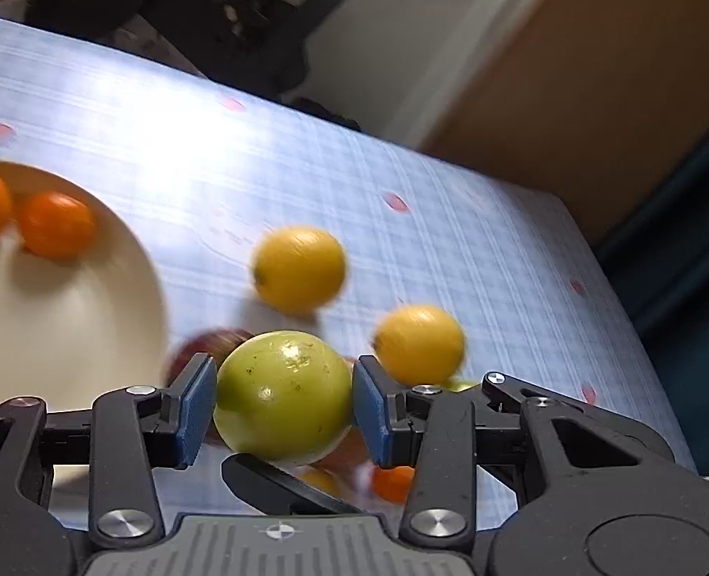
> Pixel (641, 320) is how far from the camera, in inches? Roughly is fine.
28
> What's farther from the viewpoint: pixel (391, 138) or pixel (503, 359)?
pixel (391, 138)
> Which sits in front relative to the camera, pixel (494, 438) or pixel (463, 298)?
pixel (494, 438)
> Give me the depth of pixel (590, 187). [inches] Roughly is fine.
29
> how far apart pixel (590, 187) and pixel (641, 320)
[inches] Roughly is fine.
8
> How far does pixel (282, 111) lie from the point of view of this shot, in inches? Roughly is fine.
19
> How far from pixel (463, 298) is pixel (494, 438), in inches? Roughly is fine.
14
